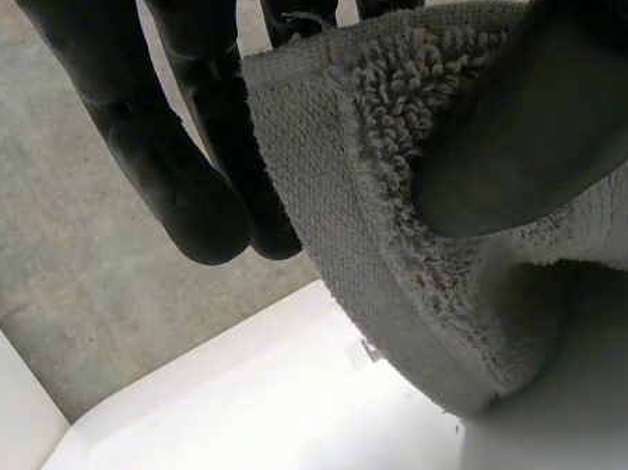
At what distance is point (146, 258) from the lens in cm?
64.0

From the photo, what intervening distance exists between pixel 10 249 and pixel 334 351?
0.40 metres

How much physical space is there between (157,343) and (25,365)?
0.14 metres

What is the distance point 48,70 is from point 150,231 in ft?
0.64

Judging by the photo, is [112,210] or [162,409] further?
[112,210]

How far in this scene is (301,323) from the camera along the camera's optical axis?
21.38 inches

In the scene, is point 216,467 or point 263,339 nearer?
point 216,467

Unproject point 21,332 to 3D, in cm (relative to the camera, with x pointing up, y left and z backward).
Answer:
(-10.8, 32.2, -63.2)

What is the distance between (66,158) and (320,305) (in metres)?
0.32

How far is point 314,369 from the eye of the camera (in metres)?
0.43

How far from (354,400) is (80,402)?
42.8 cm

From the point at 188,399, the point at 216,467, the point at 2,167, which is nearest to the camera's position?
the point at 216,467

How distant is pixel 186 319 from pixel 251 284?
0.276 ft

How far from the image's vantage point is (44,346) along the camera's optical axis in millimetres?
636

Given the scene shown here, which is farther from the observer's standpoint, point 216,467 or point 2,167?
point 2,167

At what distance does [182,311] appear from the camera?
2.136ft

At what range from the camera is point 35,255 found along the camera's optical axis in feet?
2.05

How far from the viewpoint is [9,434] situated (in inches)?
20.93

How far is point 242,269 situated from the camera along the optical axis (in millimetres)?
655

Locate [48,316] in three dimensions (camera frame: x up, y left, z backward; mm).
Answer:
(-92, 294, -634)

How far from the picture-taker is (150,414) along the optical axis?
517 millimetres

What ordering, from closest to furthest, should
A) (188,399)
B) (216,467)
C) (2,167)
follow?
(216,467) < (188,399) < (2,167)

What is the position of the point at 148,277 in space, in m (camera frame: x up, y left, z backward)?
(-0.049, 0.186, -0.643)
